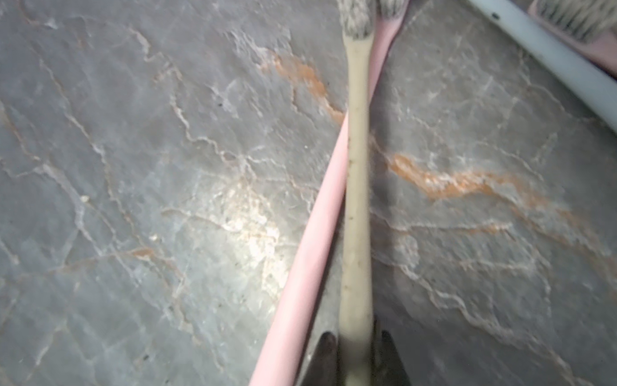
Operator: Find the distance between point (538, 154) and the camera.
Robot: about 84 millimeters
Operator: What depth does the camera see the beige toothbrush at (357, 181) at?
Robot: about 90 millimeters
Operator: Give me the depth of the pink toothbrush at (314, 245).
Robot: about 100 millimeters
